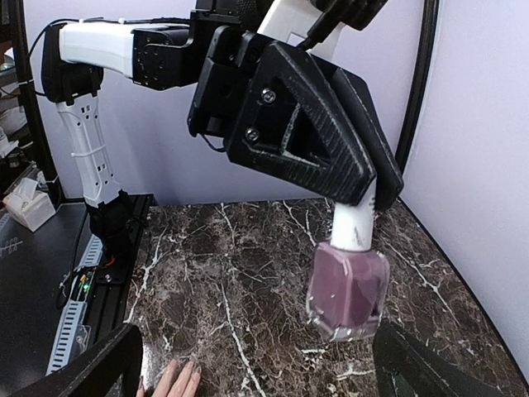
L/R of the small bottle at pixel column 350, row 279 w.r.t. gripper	right
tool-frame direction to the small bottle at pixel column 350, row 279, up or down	up
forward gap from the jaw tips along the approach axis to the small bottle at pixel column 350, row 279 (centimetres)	1
